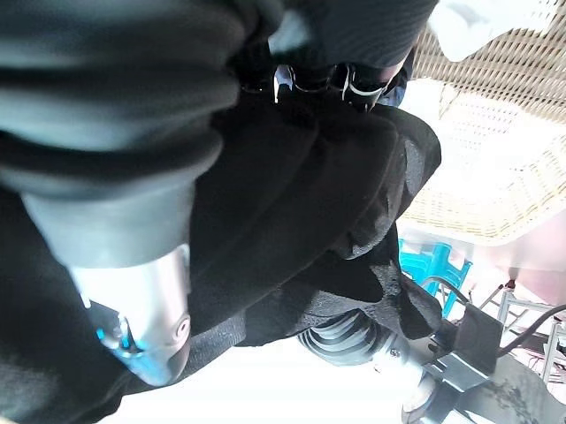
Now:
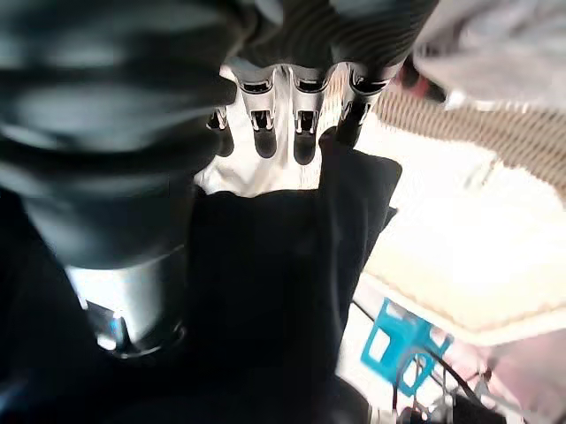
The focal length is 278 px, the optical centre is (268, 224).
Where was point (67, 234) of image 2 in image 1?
on the gripper
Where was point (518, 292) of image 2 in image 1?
[526, 182]
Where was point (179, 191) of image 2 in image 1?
on the gripper
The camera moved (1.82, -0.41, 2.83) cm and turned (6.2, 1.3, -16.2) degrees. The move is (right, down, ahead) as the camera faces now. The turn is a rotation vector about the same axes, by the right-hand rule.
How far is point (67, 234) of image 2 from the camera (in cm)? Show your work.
Match in image 1: it moves with the camera, so can't triangulate
Depth by eye ≈ 6.4 cm
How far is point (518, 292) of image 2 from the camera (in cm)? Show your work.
Match in image 1: (526, 182)
Lens distortion: small
Corrected for the turn = (526, 182) rotated by (-6.2, -1.3, 16.2) degrees = (513, 284)
Disparity in y = 284 - 292 = -8 px, too small to triangulate
Depth by eye ≈ 33.2 cm
